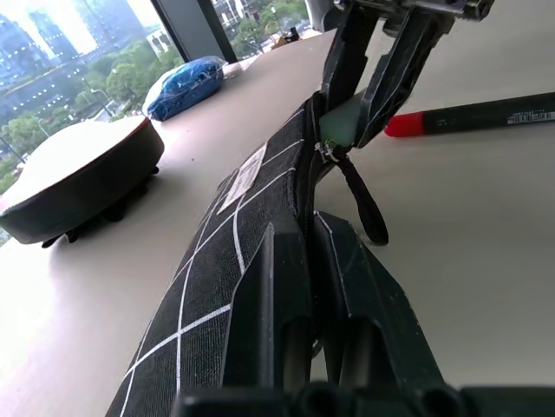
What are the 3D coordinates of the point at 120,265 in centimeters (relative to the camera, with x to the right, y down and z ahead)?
(-13.8, 5.1, 30.5)

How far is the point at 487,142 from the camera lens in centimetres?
22.9

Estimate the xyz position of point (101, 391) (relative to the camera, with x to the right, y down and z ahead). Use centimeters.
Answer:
(-10.5, 10.9, 20.3)

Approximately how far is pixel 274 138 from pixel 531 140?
0.544ft

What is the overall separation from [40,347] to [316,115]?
26.6 cm

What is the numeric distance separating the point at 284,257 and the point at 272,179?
0.251ft

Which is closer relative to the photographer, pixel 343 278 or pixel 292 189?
pixel 343 278

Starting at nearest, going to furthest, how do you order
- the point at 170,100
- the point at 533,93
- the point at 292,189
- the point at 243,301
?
the point at 243,301 < the point at 292,189 < the point at 533,93 < the point at 170,100

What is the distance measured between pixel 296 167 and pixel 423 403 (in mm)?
101

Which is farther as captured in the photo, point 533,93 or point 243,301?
point 533,93

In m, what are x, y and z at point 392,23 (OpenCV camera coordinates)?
(0.065, -0.104, 0.192)

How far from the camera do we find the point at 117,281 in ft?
0.941

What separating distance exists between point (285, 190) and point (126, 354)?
0.546 feet

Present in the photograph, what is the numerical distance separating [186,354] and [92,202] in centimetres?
28.0

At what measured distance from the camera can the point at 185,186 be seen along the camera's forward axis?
1.244 ft

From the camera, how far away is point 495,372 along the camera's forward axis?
0.131 m

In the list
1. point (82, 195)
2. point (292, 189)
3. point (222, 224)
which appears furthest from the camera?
point (82, 195)

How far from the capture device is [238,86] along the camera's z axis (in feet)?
2.004

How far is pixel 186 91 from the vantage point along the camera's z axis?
616 mm

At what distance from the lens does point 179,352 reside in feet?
0.353

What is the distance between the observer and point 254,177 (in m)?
0.162

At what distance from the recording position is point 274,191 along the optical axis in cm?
13.6

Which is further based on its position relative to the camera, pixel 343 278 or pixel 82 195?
pixel 82 195
